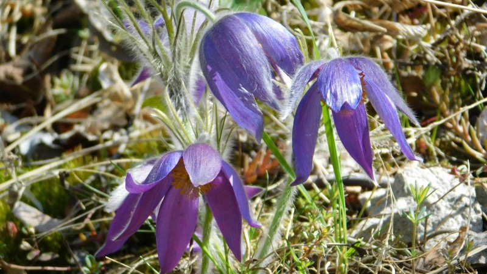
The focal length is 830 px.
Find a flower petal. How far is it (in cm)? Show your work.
Position in the image: (231, 92)
Endpoints: (201, 45), (262, 136)
Size in pixels = √((262 - 201)² + (136 - 45)²) = 110 px
Physical size ≈ 3.9 cm
Depth = focal length × physical size / size in pixels = 830 × 3.9 / 110 = 29.4 cm
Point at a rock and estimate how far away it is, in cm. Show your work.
Position in the image: (436, 204)
Endpoints: (356, 226), (476, 202)
Size in pixels = √((476 - 356)² + (226 - 202)²) = 122 px
Physical size ≈ 5.4 cm
Depth = focal length × physical size / size in pixels = 830 × 5.4 / 122 = 36.7 cm
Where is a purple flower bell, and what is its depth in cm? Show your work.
Position in the image: (345, 109)
Endpoints: (294, 123), (400, 96)
Size in pixels = √((400 - 294)² + (123 - 96)²) = 109 px
Physical size ≈ 3.9 cm
Depth = focal length × physical size / size in pixels = 830 × 3.9 / 109 = 29.7 cm
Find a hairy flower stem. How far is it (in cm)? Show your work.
Position in the image: (283, 197)
Endpoints: (265, 256), (269, 136)
Size in pixels = √((269 - 265)² + (256 - 136)²) = 120 px
Physical size ≈ 4.5 cm
Depth = focal length × physical size / size in pixels = 830 × 4.5 / 120 = 31.1 cm
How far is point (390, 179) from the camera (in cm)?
39.3
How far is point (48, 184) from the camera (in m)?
0.438
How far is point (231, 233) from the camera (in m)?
0.310
